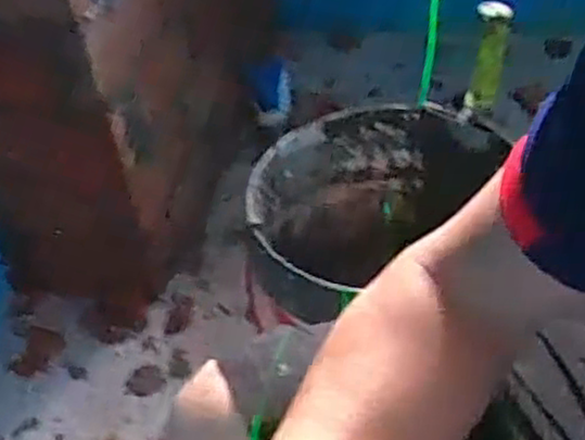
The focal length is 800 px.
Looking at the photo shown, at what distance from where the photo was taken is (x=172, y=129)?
134.3 centimetres

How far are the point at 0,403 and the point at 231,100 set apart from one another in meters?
0.619

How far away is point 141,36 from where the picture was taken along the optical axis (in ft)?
3.935

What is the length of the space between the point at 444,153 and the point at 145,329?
503 mm

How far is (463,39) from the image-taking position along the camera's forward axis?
1.646m

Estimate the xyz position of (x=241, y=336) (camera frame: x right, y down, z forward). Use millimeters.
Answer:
(-74, 168, 1166)

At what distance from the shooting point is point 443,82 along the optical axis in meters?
1.644

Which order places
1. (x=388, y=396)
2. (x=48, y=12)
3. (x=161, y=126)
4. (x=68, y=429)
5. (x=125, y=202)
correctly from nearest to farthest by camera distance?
(x=388, y=396) < (x=48, y=12) < (x=68, y=429) < (x=125, y=202) < (x=161, y=126)

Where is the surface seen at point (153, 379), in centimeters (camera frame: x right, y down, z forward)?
(-19.2, 22.1, 112.0)

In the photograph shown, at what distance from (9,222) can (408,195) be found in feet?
1.859

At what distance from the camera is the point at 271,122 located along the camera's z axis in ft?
4.998

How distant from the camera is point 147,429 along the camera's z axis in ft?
3.456

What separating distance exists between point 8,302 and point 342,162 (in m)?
0.549

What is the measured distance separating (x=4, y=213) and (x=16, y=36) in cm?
27.2

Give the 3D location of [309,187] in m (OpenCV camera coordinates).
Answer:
(0.022, -0.041, 1.008)

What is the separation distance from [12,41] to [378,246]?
537 millimetres

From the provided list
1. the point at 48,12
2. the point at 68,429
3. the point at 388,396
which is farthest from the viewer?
the point at 68,429

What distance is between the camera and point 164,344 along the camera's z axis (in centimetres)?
115.6

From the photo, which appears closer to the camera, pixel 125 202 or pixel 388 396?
pixel 388 396

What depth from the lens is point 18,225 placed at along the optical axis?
1.157 m

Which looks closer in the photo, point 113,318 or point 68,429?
point 68,429

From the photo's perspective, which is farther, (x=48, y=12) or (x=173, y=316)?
(x=173, y=316)

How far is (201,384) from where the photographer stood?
0.499 metres
